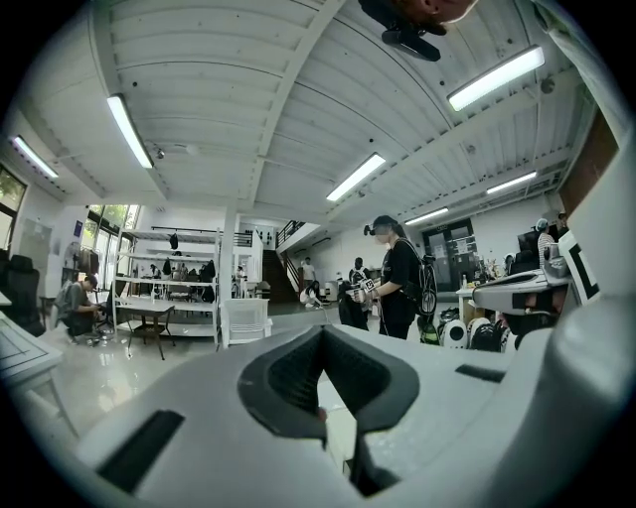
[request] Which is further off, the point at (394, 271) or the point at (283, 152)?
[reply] the point at (283, 152)
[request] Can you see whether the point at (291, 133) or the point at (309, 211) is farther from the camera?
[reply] the point at (309, 211)
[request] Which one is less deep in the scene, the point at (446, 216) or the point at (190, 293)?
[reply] the point at (190, 293)
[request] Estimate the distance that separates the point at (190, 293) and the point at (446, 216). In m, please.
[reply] 7.64 meters
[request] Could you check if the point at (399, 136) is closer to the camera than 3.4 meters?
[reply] yep
